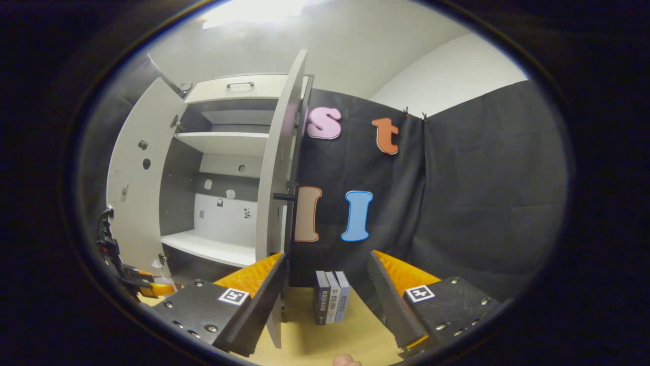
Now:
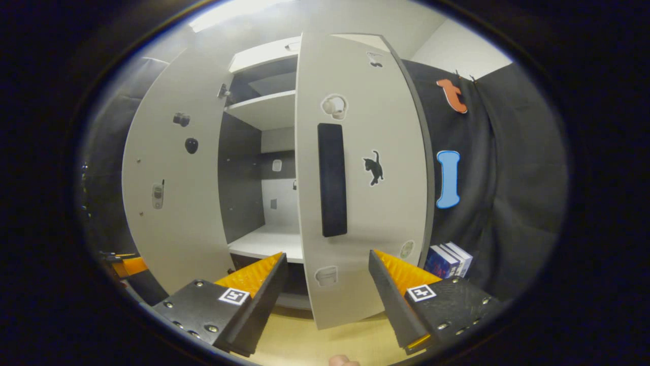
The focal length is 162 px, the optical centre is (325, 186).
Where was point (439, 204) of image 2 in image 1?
[343, 237]
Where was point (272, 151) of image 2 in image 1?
[207, 172]
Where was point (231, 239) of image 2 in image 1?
[163, 233]
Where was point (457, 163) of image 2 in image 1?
[368, 203]
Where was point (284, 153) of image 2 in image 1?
[214, 176]
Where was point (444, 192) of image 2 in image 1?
[350, 227]
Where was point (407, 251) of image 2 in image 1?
hidden
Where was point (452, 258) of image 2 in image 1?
[327, 284]
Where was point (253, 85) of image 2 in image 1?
[203, 113]
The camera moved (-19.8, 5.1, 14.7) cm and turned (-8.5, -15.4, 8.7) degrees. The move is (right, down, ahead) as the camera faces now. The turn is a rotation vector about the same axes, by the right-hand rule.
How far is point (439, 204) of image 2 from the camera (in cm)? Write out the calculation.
Match in image 1: (343, 237)
Lens distortion: too large to triangulate
Estimated depth ≈ 64.9 cm
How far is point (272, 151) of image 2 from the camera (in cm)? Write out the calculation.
Match in image 1: (207, 172)
Lens distortion: too large to triangulate
Estimated depth ≈ 62.8 cm
